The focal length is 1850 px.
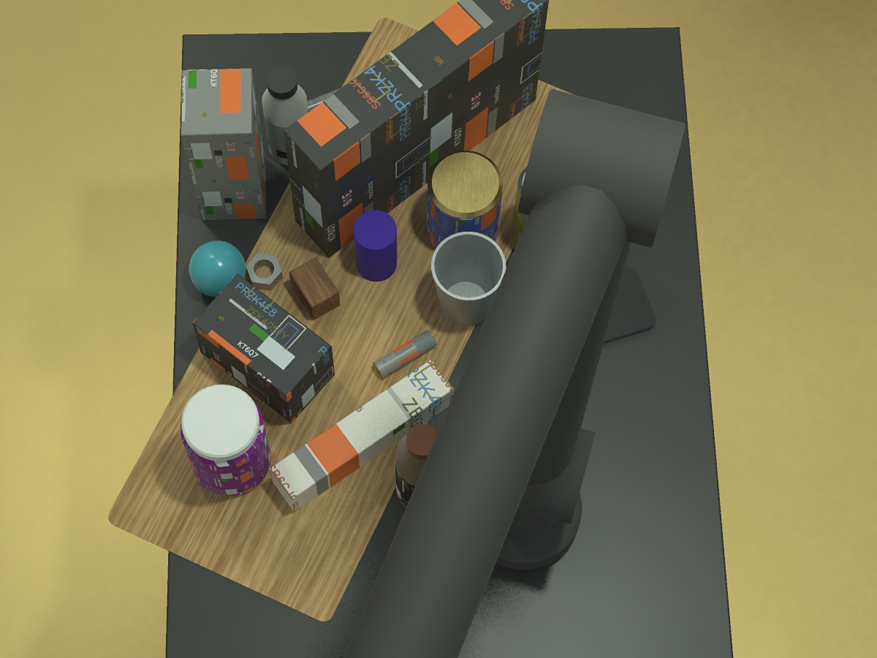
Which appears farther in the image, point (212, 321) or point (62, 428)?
point (62, 428)

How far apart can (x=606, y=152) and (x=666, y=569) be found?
0.698m

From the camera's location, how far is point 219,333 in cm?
178.0

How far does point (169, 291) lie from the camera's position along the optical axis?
2.731 meters

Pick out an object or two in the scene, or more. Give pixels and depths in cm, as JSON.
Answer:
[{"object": "ball", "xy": [215, 266], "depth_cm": 183.4}]

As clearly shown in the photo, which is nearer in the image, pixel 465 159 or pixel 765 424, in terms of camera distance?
pixel 465 159

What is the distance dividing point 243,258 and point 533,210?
0.696 meters

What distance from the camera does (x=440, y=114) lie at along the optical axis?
181.2 cm

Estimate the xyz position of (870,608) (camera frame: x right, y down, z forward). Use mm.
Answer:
(600, 389, 2574)

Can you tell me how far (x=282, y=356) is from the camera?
177.3 cm

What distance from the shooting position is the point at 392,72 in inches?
68.94

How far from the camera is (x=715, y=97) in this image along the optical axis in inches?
112.80

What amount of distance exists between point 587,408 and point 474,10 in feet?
1.336

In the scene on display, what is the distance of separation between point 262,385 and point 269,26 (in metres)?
1.233

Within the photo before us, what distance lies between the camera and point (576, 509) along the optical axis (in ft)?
5.810

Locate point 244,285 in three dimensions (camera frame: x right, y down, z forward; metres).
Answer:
(-0.189, -0.042, 1.799)

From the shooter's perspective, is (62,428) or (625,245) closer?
(625,245)

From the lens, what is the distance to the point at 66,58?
2872 millimetres
